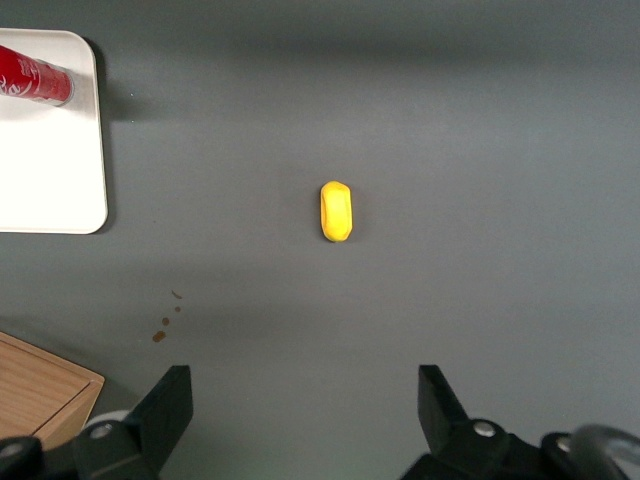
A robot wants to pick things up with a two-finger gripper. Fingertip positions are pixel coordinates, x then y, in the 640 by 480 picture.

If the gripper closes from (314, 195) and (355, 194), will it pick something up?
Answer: Yes

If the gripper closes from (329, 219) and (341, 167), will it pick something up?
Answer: No

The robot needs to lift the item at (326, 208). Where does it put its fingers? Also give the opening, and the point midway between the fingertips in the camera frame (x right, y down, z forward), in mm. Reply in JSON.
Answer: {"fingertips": [[314, 211], [357, 210]], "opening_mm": 60, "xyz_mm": [16, -41, 545]}

